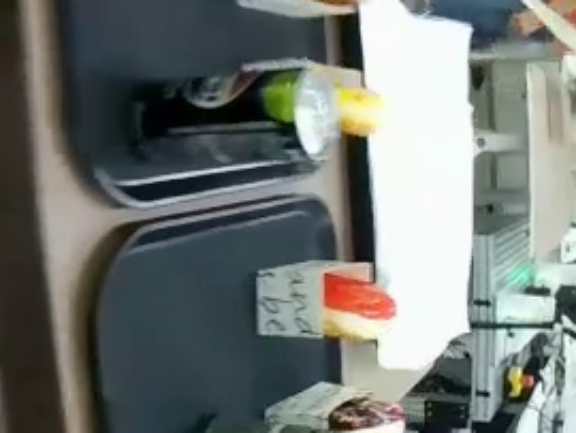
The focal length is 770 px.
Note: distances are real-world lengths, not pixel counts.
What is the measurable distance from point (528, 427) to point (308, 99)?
2432 millimetres

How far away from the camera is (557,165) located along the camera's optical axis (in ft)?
9.317

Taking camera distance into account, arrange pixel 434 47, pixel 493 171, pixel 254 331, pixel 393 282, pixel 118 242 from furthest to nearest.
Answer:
pixel 493 171 > pixel 434 47 > pixel 393 282 > pixel 254 331 > pixel 118 242

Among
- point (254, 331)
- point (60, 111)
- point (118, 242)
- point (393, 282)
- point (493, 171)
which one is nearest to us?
point (60, 111)

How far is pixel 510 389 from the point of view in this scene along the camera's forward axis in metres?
2.594

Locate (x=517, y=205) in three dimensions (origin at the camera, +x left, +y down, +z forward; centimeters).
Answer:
(-74.1, -4.5, 243.4)

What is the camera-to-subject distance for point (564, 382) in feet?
8.578

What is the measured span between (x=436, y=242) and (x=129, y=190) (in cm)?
53.7

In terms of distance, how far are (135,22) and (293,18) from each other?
0.215 m

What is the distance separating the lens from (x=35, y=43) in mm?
382

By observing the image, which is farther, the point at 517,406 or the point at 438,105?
the point at 517,406

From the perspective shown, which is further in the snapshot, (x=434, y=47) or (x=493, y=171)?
(x=493, y=171)

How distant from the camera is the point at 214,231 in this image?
1.745ft

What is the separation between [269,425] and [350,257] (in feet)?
0.959

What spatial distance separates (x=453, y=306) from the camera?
96.7 centimetres

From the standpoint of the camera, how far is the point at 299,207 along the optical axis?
0.649 m

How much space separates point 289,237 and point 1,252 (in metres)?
0.314

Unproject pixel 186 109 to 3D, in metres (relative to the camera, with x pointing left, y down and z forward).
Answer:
(0.057, -0.062, 0.439)

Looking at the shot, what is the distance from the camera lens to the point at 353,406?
24.35 inches

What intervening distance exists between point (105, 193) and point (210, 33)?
6.29 inches

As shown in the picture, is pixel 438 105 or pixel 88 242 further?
pixel 438 105

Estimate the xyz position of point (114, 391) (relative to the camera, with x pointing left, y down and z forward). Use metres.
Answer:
(0.101, 0.101, 0.433)

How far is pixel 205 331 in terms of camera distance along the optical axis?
0.523 metres
